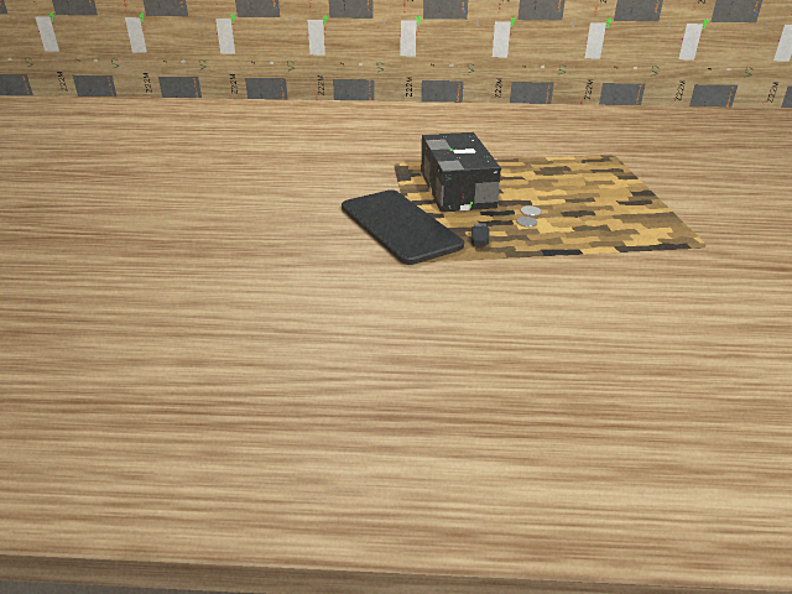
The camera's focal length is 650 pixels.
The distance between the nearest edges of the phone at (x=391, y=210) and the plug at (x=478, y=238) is 0.8 cm.
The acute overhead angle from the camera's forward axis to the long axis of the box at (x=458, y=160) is 9°.
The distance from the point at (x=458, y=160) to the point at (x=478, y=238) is 11.3 cm.
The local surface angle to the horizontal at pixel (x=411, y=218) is 0°.
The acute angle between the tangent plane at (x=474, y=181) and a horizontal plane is 90°.
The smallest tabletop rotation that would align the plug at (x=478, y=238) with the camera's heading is 7°.
